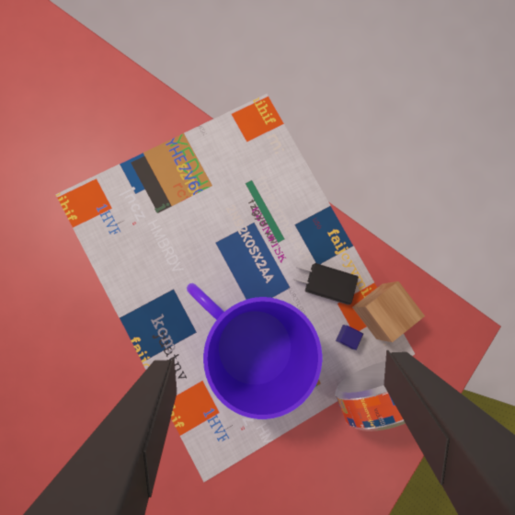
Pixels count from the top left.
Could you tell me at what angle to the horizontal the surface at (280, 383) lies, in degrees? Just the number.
84
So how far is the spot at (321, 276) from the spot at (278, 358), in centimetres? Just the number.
9.3
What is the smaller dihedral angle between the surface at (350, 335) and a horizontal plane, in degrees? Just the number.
1
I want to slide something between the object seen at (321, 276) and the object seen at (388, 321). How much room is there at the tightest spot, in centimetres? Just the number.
0.6
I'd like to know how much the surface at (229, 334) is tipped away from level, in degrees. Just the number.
1
